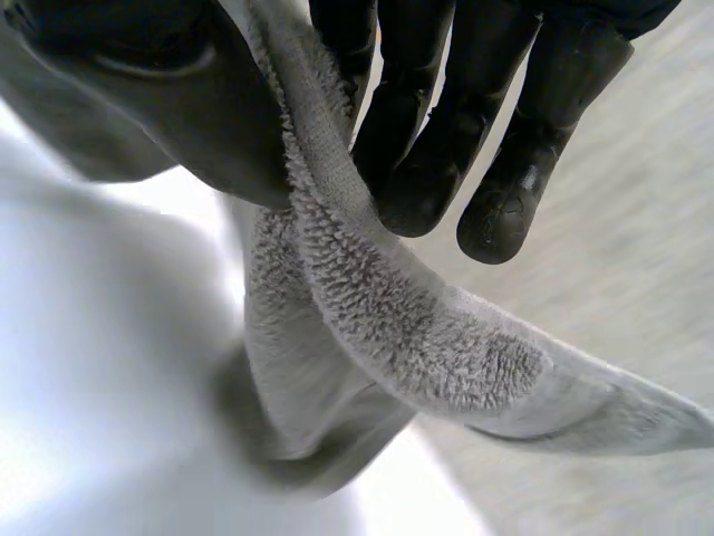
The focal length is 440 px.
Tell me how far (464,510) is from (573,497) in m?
0.142

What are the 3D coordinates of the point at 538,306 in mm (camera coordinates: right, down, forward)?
(256, 58, 606)

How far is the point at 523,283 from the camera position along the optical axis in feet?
2.025

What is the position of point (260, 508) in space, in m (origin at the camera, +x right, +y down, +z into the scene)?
(-0.079, 0.209, 0.373)

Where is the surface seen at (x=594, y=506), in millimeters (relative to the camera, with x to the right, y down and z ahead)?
(305, 306, 550)

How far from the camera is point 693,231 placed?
1.758 ft

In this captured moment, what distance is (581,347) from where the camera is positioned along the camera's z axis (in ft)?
1.893

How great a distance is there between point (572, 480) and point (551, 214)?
1.155 ft

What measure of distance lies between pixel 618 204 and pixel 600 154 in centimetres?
7.3

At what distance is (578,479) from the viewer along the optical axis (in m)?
0.562

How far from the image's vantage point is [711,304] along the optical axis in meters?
0.521

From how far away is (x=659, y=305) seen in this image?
543 millimetres

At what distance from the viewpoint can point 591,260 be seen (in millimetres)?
582

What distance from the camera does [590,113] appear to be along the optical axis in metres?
0.598

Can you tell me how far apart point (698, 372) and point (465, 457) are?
31.0 cm

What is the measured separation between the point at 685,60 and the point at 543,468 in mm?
556

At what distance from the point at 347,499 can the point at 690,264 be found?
1.617ft

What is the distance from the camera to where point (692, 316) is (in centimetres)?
52.8
